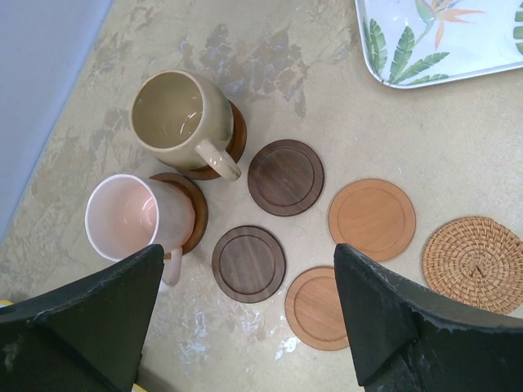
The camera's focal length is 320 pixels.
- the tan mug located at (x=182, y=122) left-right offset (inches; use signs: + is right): -3.6
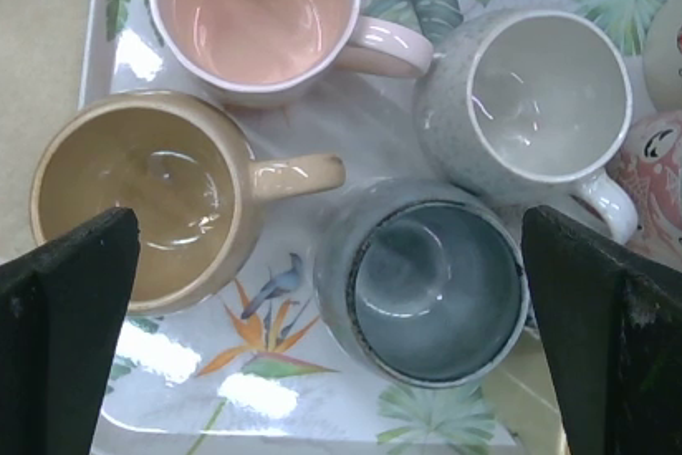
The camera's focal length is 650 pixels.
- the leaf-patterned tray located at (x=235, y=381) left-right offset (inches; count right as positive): -2.0
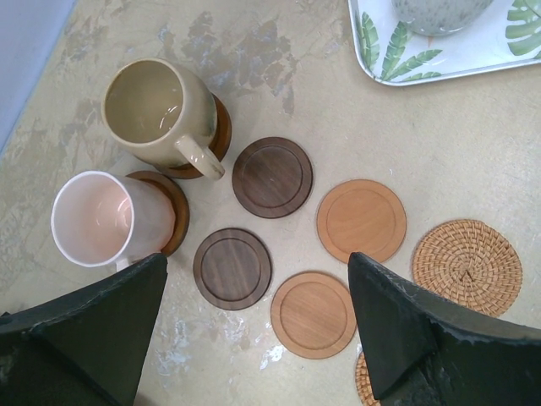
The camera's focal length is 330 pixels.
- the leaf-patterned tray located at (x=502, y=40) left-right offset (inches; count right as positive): 9.4
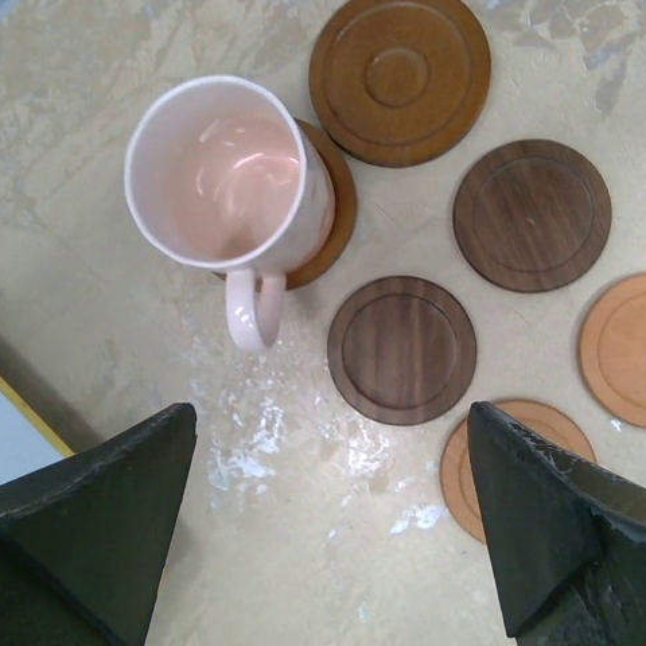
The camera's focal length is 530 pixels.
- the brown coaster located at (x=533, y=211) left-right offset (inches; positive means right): 4.4
